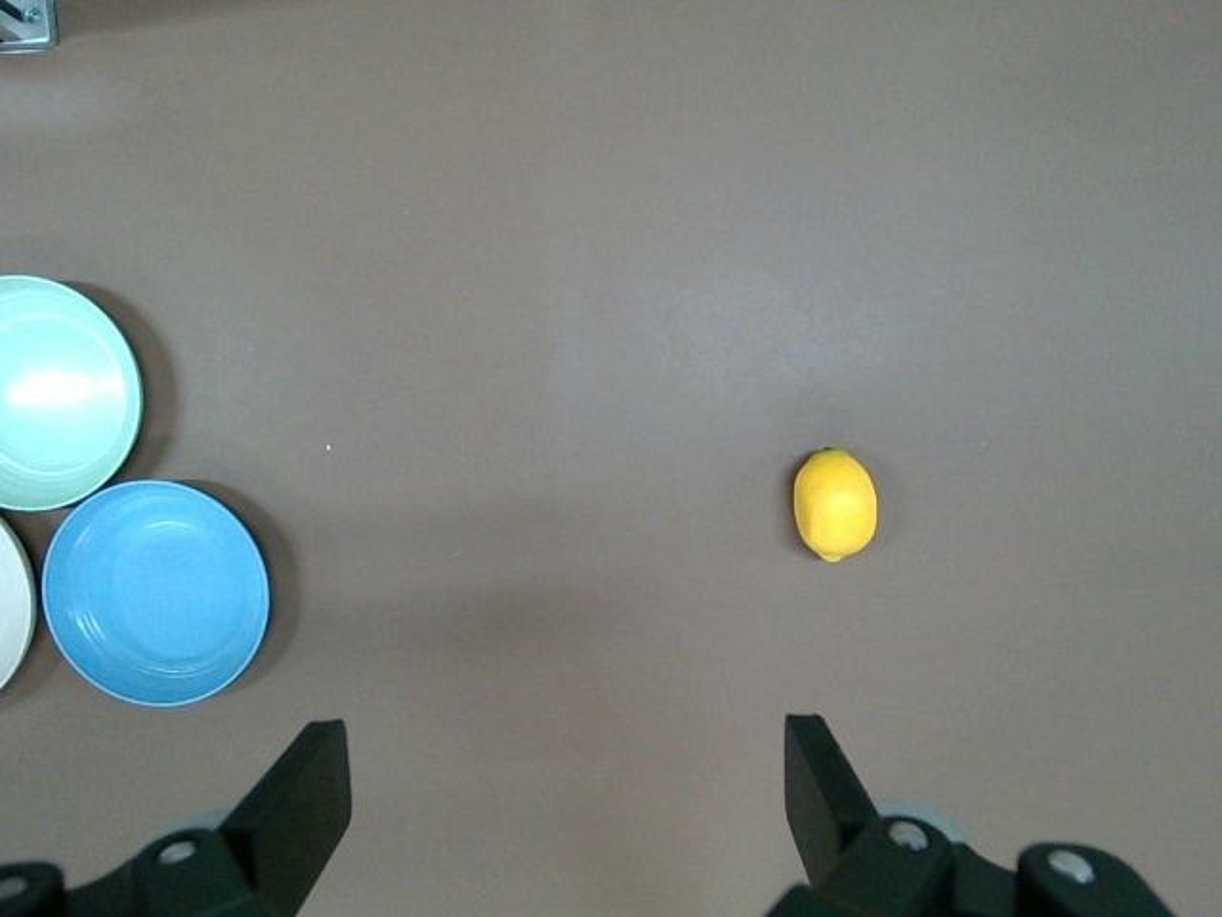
1. If each had a box made to fit it snugly and you swapped their boxes, which would not fit in its new box, the blue plate at (155, 574) or the lemon?
The blue plate
2. Which side edge of the frame is the lemon farthest from: right or left?
Left
3. Along a one-metre shelf, which could you line up more of, end to end: the blue plate at (155, 574) or the lemon?
The lemon
